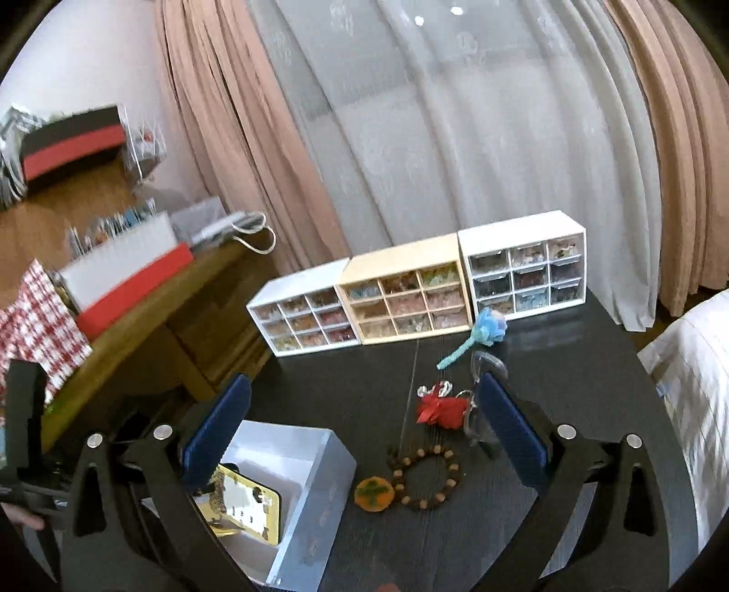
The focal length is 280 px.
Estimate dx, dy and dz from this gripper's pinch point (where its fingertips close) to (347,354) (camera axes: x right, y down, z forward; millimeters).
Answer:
(-29, 62, 317)

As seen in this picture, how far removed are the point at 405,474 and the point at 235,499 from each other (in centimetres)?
17.6

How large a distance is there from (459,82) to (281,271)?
78.3 centimetres

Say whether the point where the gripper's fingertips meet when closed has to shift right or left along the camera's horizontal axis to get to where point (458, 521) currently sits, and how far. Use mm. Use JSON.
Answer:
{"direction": "right", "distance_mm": 76}

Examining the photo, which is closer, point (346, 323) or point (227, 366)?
point (346, 323)

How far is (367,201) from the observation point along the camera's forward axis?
0.885 m

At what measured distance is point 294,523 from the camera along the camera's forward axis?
0.150 metres

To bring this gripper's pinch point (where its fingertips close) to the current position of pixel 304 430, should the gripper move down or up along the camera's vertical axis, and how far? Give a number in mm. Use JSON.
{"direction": "down", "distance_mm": 95}

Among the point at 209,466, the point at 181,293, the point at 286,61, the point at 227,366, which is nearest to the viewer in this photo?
the point at 209,466

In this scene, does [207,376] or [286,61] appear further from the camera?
[286,61]

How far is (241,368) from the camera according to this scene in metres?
0.585

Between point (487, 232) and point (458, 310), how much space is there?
0.121 meters

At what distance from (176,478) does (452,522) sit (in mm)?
224

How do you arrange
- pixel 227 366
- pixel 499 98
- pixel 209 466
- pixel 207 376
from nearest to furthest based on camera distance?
pixel 209 466
pixel 207 376
pixel 227 366
pixel 499 98

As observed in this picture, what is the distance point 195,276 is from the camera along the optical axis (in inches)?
17.39

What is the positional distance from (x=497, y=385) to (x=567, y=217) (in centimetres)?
36.8

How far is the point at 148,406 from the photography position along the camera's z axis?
1.236 feet

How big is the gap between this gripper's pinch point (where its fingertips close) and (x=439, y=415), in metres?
0.165

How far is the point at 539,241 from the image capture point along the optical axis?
1.002ft

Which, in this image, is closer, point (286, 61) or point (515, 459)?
point (515, 459)

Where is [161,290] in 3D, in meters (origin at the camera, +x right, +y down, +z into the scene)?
(-0.330, -0.006, 0.368)

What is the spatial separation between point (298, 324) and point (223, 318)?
21.9cm

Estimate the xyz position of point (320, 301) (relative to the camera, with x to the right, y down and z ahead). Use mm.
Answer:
(-72, 11, 441)

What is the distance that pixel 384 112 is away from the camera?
71.5 centimetres

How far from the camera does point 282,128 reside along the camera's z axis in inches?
28.15

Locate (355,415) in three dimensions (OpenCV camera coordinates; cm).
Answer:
(-1.3, 15.0, 32.4)

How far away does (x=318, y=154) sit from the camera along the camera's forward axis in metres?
0.835
